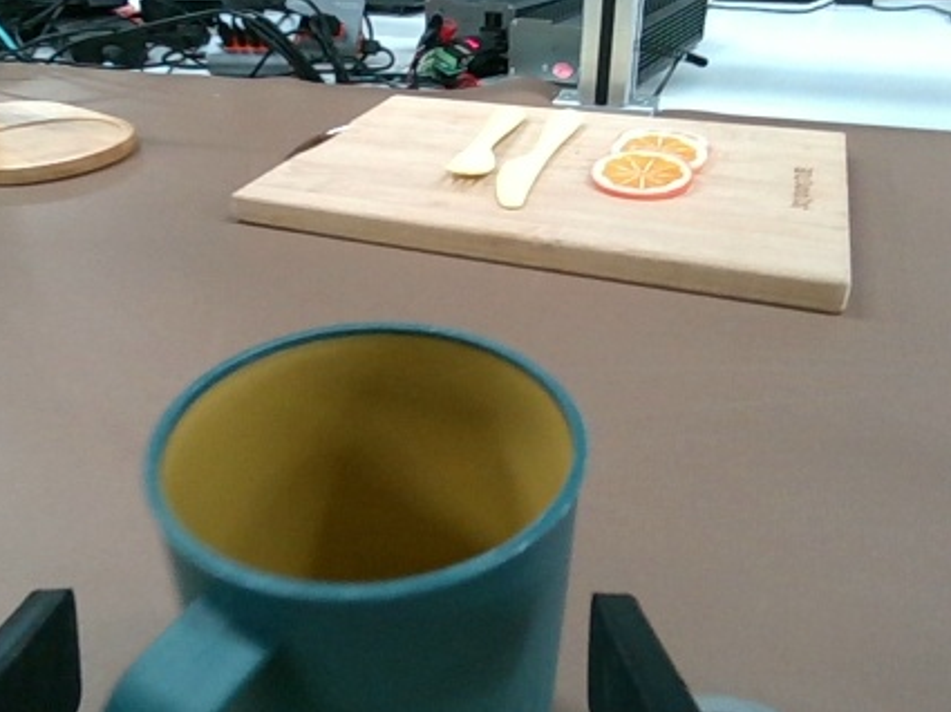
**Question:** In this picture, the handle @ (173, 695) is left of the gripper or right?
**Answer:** left

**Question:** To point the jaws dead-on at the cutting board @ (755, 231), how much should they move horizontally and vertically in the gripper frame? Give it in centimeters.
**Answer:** 19.6 to the right and 8.0 up

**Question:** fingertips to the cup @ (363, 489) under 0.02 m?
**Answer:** No

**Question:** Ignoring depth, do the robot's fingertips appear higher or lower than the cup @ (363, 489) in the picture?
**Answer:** Lower

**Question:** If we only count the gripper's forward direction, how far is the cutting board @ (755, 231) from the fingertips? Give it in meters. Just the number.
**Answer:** 0.281

